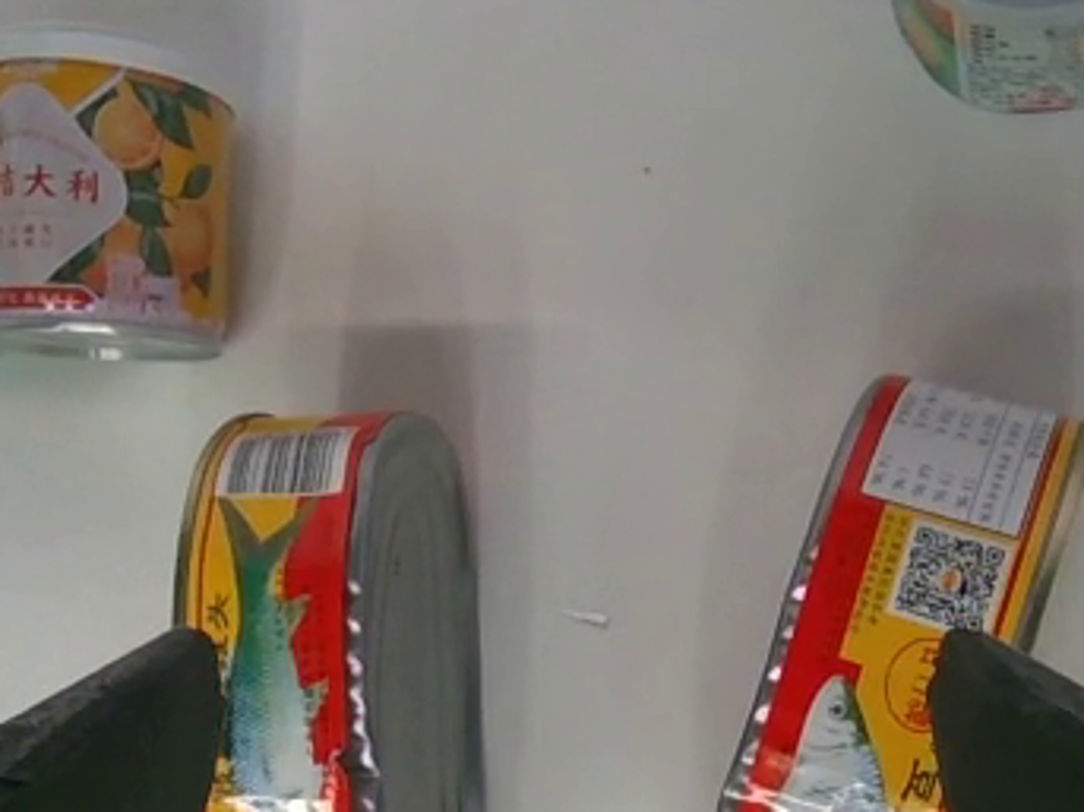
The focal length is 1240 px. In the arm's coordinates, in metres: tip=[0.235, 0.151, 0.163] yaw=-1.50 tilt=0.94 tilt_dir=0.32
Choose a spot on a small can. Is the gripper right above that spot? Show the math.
Small can: at (105, 146)
Spot straight below the gripper: (780, 587)
Error right in the picture ≈ -0.154 m
Error up in the picture ≈ 0.106 m
Picture right, in the arm's axes = (cos(yaw), sin(yaw)) = (cos(-1.50), sin(-1.50)) = (0.071, -0.997)
Picture up, in the arm's axes = (-sin(yaw), cos(yaw)) = (0.997, 0.071)
Move = error right × picture right + error up × picture up = -0.154 × (0.071, -0.997) + 0.106 × (0.997, 0.071) = (0.095, 0.161) m
Goal = tip + move = (0.235, 0.151) + (0.095, 0.161) = (0.330, 0.312) m
Length of the move = √(0.095² + 0.161²) = 0.187 m
Lined up (within 0.02 m)? 0.187 ≥ 0.02, so no
